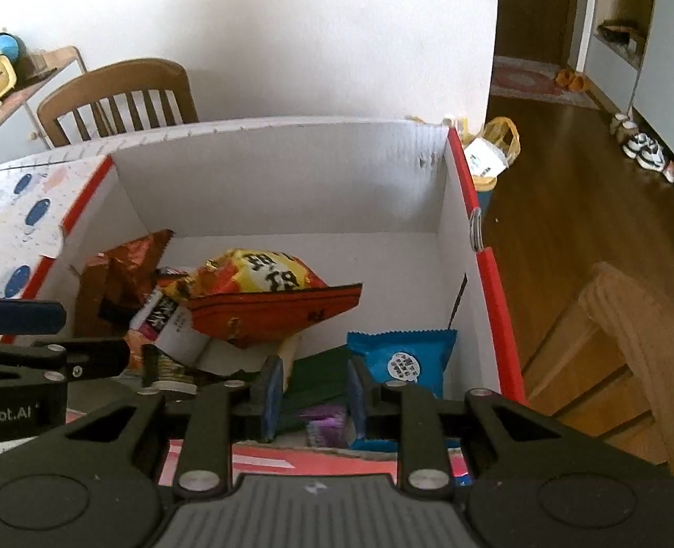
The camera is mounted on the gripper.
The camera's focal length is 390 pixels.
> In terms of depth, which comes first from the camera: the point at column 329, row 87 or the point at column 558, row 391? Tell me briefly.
That's the point at column 558, row 391.
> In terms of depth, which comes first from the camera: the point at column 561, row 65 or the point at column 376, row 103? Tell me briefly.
That's the point at column 376, row 103.
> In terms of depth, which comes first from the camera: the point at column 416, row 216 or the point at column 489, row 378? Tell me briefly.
That's the point at column 489, row 378.
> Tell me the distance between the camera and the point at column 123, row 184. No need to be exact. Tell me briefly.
Roughly 299 millimeters.
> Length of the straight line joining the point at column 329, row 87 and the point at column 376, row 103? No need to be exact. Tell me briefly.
Just about 149 millimeters.
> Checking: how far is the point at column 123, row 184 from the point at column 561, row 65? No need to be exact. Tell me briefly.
Somewhere around 2958 millimeters.
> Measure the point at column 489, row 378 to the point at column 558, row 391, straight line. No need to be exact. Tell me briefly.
About 981 millimeters apart.
